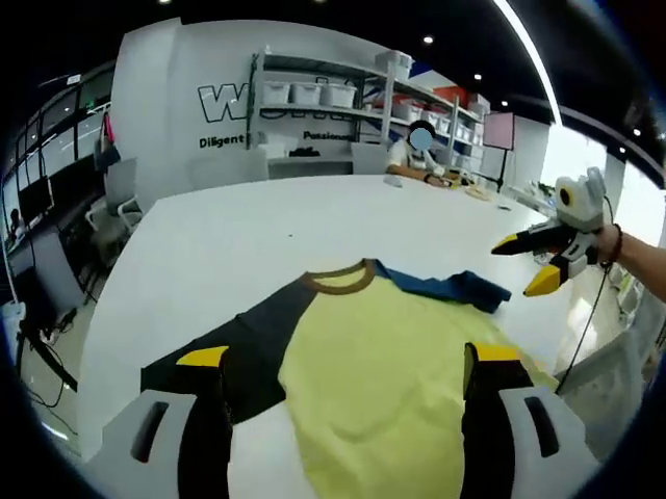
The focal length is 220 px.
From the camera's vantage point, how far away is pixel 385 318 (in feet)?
1.037

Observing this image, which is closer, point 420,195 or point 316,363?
point 316,363

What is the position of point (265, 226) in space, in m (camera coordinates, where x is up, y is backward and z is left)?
(0.060, -0.558, 0.190)

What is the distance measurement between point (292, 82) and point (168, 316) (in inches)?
89.43

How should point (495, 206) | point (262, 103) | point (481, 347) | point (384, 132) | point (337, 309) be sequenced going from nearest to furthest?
point (481, 347), point (337, 309), point (495, 206), point (262, 103), point (384, 132)

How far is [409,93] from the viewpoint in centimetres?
262.6

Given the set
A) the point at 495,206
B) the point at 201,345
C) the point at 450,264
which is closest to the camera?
the point at 201,345

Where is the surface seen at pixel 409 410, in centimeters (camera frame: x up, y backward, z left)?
(-18.0, -18.9, -8.0)

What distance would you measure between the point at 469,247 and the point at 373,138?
114.75 inches

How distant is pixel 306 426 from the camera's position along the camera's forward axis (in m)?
0.167

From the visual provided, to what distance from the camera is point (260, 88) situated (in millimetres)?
1494

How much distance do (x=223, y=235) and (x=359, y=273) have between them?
346 millimetres

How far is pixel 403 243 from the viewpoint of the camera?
1.738ft

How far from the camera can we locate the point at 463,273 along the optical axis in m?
0.353

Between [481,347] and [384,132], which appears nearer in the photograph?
[481,347]

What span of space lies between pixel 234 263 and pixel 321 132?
8.926 feet

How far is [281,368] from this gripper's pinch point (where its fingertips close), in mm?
148

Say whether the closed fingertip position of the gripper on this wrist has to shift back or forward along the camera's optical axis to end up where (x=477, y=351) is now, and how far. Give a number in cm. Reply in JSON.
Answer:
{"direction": "back", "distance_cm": 4.6}

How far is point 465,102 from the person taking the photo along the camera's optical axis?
3509 mm

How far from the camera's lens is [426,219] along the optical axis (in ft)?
2.269

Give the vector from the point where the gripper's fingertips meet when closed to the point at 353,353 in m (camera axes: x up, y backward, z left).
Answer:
(-0.083, -0.134, -0.022)

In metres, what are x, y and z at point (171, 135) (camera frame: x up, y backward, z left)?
(1.237, -1.652, 1.821)

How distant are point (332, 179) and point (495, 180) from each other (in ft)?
5.634

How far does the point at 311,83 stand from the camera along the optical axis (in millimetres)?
1740

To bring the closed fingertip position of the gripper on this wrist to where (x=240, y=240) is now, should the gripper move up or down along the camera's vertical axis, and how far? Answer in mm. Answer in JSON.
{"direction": "up", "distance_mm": 70}

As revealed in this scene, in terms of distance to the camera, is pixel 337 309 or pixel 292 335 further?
pixel 337 309

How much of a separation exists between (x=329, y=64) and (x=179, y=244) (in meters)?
2.438
